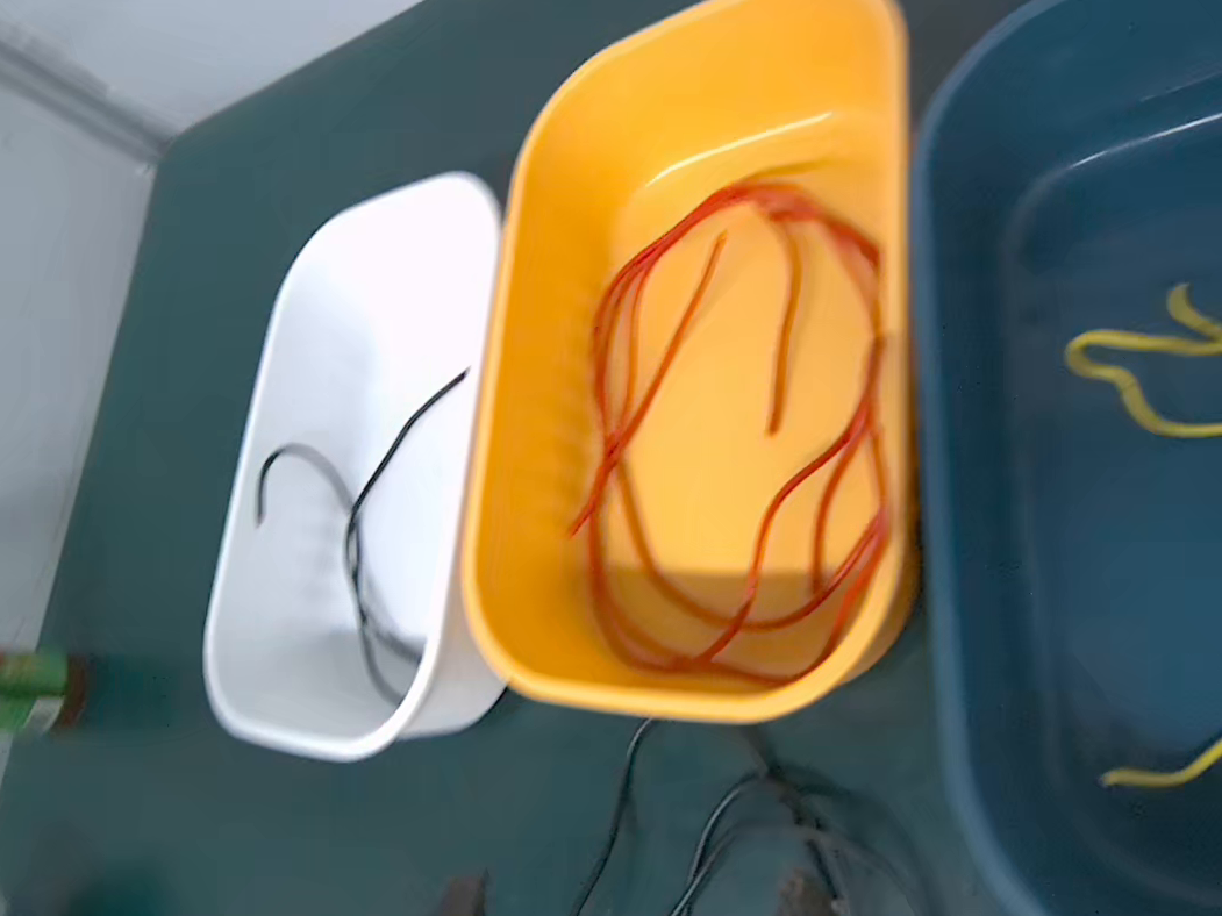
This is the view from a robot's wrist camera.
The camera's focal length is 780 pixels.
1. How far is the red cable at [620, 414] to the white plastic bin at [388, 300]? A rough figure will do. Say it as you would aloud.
One hundred eighty-three millimetres.
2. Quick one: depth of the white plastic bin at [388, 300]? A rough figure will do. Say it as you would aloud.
Four hundred fifty-three millimetres.
